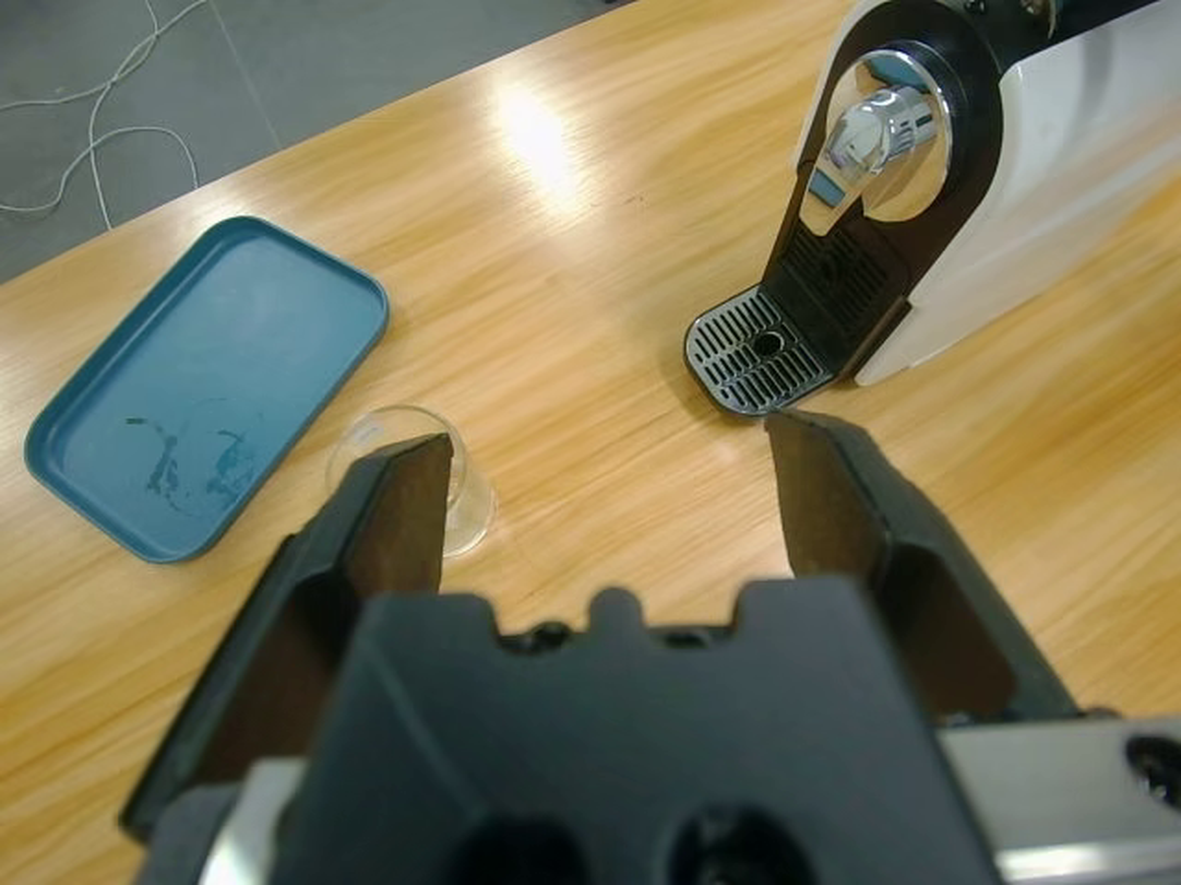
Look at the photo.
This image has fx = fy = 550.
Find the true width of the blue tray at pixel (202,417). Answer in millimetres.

Around 243 mm

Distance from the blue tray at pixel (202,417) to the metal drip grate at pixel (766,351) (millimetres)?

Around 389 mm

